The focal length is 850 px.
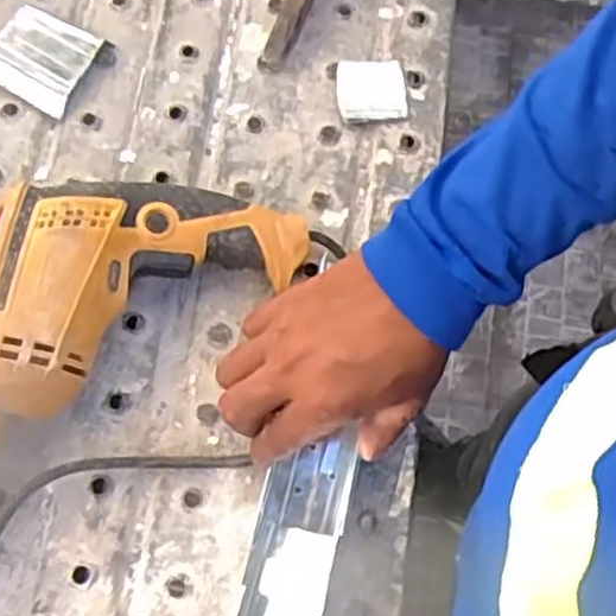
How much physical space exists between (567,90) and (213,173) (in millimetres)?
250

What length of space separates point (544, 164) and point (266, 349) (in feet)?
0.524

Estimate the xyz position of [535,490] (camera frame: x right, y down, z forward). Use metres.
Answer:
(0.080, 0.064, 0.297)

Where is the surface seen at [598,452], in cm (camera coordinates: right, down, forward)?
(9.3, 4.6, 27.1)

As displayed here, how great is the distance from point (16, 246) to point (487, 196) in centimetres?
25.2

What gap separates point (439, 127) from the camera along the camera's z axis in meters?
0.571

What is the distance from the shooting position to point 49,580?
463 mm

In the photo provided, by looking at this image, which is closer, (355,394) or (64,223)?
(355,394)

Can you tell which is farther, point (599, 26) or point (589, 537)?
point (599, 26)

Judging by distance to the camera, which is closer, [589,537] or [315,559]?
[589,537]

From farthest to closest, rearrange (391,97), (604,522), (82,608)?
(391,97)
(82,608)
(604,522)

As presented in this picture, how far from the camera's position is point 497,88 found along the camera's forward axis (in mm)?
1591

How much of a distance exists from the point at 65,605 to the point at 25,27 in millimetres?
370

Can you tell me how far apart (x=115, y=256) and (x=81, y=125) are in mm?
134

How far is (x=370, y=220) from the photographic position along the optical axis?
548 millimetres

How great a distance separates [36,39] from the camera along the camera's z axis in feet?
1.847

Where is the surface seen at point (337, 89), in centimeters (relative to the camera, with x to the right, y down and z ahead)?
(2.0, -14.8, 57.9)

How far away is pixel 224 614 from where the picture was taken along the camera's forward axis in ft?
1.509

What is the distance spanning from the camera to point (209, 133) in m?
0.562

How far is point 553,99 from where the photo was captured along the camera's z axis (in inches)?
14.73

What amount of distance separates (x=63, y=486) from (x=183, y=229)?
0.532ft

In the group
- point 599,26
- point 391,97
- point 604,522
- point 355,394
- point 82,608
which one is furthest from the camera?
point 391,97

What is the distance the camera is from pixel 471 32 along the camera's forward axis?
5.464ft
